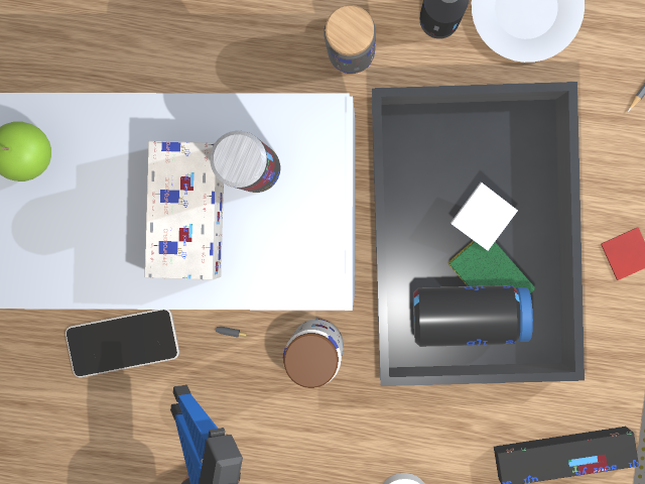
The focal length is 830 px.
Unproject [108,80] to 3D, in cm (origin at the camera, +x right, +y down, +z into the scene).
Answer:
(-29.2, -22.1, 114.0)

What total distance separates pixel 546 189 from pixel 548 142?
0.206 ft

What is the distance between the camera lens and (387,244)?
3.679 feet

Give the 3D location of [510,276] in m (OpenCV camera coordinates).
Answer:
(0.249, 0.046, 1.087)

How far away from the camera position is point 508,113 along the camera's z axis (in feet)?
3.64

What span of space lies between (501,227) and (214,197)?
16.30 inches

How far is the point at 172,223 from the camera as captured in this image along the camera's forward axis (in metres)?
0.86

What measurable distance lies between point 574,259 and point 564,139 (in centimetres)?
15.7

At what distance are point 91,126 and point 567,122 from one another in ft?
1.90

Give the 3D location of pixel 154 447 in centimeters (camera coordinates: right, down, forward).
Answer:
(-23.0, 28.2, 114.7)

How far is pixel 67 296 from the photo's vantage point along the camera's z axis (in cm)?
91.8

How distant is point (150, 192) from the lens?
85.7cm

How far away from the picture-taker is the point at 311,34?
3.686ft

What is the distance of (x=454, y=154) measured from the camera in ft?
3.65

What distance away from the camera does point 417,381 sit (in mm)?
1051

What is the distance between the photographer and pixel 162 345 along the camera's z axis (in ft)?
3.72
